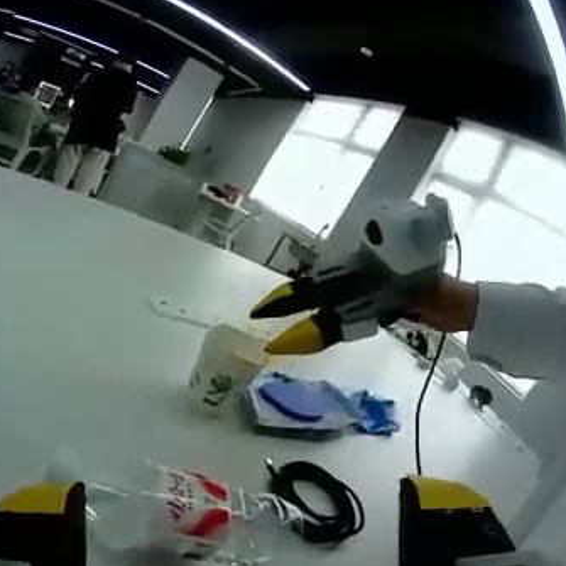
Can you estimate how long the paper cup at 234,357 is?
95mm

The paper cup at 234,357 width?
56mm

